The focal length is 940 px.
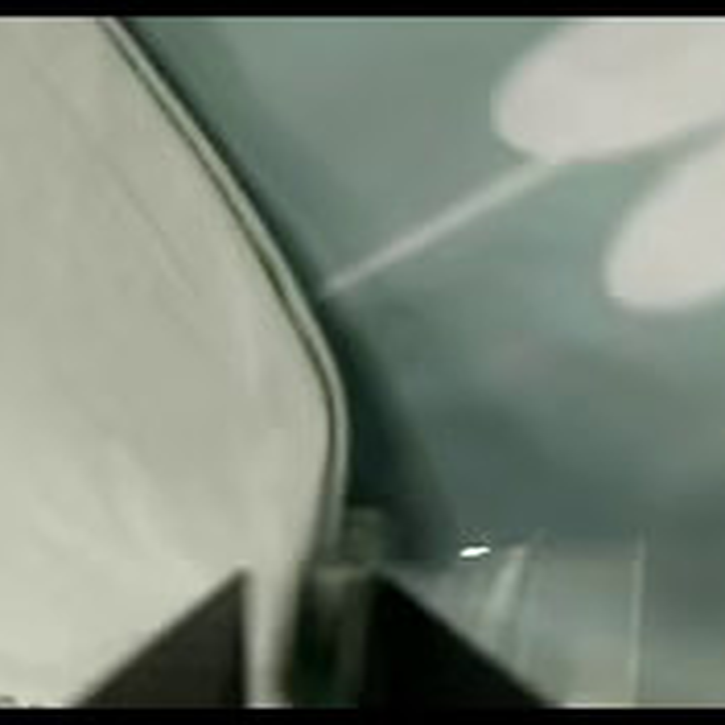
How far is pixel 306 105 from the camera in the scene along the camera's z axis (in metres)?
0.132

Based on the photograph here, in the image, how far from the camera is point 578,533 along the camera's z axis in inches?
6.23

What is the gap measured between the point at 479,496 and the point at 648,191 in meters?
0.065

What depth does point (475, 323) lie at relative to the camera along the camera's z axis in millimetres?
142

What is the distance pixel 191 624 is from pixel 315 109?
0.087 meters

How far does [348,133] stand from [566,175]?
30 millimetres

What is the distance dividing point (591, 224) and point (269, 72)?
4.8 centimetres

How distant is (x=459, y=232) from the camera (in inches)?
5.31

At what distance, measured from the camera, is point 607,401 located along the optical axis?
14.0 centimetres

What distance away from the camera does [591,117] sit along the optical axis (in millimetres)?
115

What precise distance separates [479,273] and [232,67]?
1.80 inches

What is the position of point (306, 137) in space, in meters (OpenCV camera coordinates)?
(-0.008, -0.032, 0.135)

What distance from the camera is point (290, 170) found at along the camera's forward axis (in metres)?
0.141

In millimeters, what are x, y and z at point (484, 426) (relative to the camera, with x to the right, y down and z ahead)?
(20, 10, 154)

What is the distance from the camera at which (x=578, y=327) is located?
135 millimetres

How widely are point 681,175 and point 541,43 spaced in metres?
0.022

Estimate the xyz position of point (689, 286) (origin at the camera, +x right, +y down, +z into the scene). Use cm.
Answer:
(4.1, -1.0, 12.4)

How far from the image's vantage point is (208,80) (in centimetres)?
13.8
